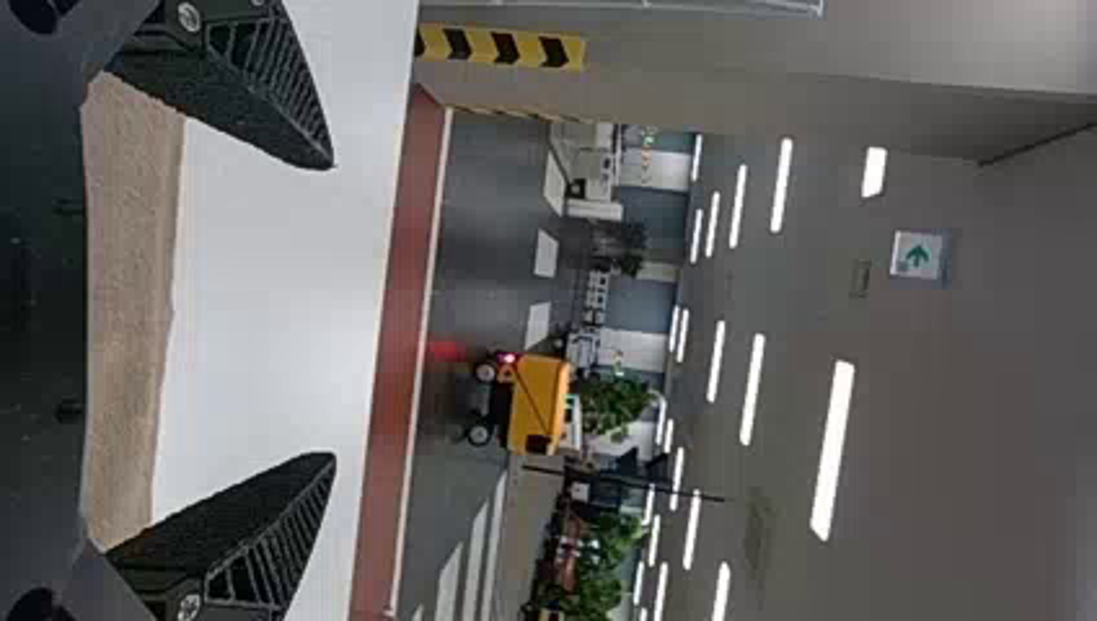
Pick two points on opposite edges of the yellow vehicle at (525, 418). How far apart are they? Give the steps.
Actual span ~ 78.7 cm
Opposite edges: (520, 454), (535, 354)
Span in pixels = sqrt((535 - 520)**2 + (454 - 354)**2) = 101 px
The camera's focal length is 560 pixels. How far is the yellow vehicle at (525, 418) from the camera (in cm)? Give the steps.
Distance = focal length * actual span / span in pixels = 560 * 78.7 / 101 = 436.4 cm
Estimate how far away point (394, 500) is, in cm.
319.2
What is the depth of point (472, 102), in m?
2.802
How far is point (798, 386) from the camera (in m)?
4.960
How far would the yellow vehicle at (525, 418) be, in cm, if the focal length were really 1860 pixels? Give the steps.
Distance = focal length * actual span / span in pixels = 1860 * 78.7 / 101 = 1449.3 cm
